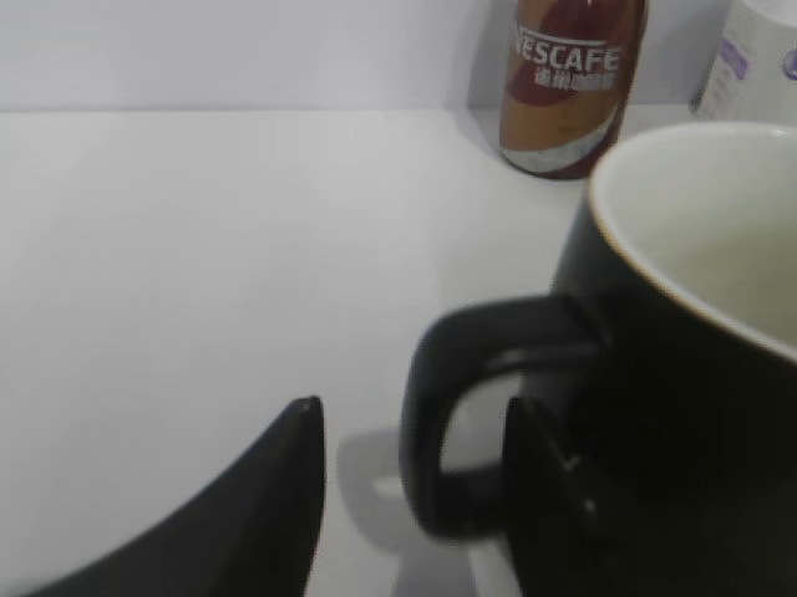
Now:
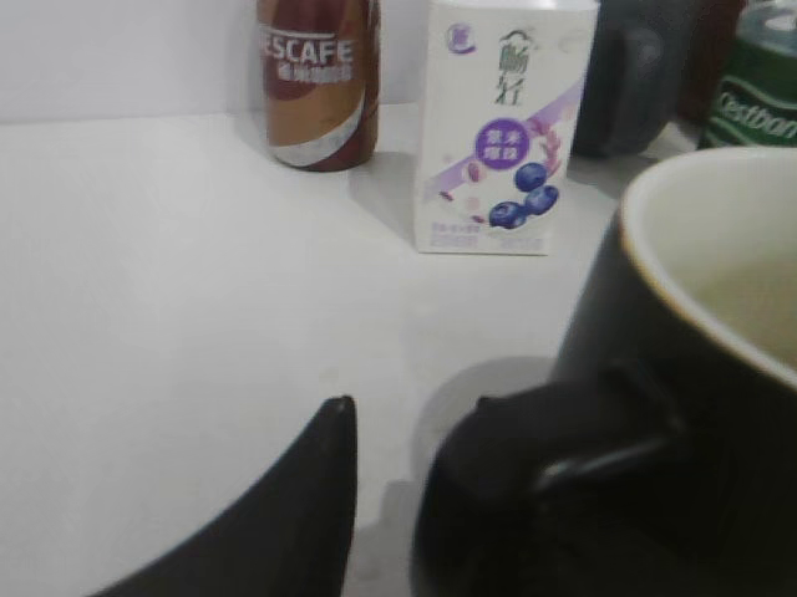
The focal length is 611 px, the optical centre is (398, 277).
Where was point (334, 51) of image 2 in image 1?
[601, 59]
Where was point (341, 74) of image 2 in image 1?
[603, 82]
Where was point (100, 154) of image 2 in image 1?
[337, 146]
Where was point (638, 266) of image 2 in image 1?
moved
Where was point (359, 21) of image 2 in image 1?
[632, 29]
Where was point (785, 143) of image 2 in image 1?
out of view
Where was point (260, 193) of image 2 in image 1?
[499, 198]
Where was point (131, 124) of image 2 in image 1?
[358, 116]
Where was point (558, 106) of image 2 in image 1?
out of view
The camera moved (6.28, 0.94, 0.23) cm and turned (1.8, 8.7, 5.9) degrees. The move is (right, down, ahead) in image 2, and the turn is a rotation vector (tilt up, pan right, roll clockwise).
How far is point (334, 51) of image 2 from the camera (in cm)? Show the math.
Same point in image 1: (601, 59)
Lens distortion: small
Without the rotation = (601, 59) rotated by (-1.8, -8.7, -5.9) degrees = (480, 73)
Parallax in x = 480 - 334 = 146 px
Pixels from centre = 480 - 398 = 82 px
Depth = (focal length · move right - pixels from centre · move ahead) / parallax = (611 · 6.28 - 82 · 0.23) / 146 = (3837.08 - 18.86) / 146 = 3818.22 / 146 = 26.2 cm
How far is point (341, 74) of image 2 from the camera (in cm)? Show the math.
Same point in image 1: (603, 82)
Lens distortion: small
Without the rotation = (603, 82) rotated by (-1.8, -8.7, -5.9) degrees = (484, 95)
Parallax in x = 484 - 341 = 143 px
Pixels from centre = 484 - 398 = 86 px
Depth = (focal length · move right - pixels from centre · move ahead) / parallax = (611 · 6.28 - 86 · 0.23) / 143 = (3837.08 - 19.78) / 143 = 3817.3 / 143 = 26.7 cm
